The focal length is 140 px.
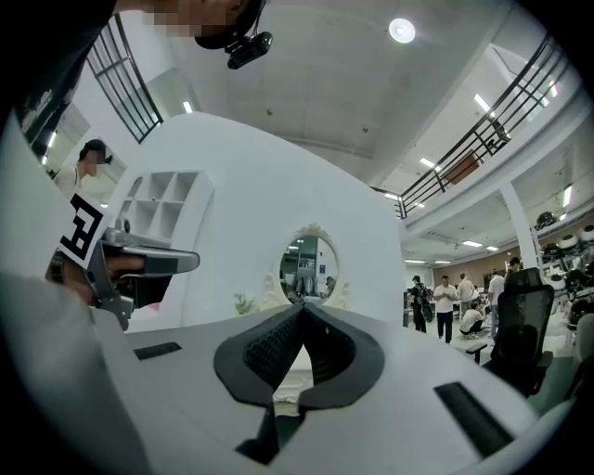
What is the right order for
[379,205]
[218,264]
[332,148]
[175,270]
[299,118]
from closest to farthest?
[175,270]
[218,264]
[379,205]
[299,118]
[332,148]

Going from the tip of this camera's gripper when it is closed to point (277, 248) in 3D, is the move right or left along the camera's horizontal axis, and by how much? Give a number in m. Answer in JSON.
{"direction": "left", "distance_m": 0.163}

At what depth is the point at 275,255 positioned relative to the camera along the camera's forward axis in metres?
1.023

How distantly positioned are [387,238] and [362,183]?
0.645 meters

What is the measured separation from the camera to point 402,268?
1.140 m

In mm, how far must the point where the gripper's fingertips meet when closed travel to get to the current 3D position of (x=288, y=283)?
938

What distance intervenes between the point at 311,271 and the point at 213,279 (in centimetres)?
74.7

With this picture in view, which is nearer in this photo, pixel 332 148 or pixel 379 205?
pixel 379 205

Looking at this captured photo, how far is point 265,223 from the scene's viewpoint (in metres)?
1.092

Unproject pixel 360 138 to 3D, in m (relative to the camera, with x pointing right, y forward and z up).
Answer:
(1.970, 3.858, 3.220)

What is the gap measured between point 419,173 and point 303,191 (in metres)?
5.348

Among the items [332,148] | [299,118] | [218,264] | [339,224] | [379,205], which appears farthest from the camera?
[332,148]

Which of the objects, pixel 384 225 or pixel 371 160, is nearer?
pixel 384 225

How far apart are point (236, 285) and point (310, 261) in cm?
58.1

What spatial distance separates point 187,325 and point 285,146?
1941 millimetres

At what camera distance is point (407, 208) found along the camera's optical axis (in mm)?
3306

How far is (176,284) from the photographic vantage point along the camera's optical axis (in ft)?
2.696

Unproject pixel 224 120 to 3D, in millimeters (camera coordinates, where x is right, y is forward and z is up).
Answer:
(-1092, 1513, 1665)

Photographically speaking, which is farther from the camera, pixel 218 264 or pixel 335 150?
pixel 335 150

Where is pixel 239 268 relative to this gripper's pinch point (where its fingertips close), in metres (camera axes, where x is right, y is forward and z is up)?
(-0.436, 0.857, -0.182)

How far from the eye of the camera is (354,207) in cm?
125.2

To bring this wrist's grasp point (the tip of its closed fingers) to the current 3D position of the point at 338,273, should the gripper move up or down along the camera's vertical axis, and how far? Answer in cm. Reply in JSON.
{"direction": "down", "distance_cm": 22.8}

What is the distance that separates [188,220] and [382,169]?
551.2 centimetres

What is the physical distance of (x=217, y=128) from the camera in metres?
1.435

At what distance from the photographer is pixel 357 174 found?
5.314 meters

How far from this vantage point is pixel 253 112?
11.154 ft

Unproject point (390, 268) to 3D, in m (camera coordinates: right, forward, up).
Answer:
(0.803, 1.117, -0.288)
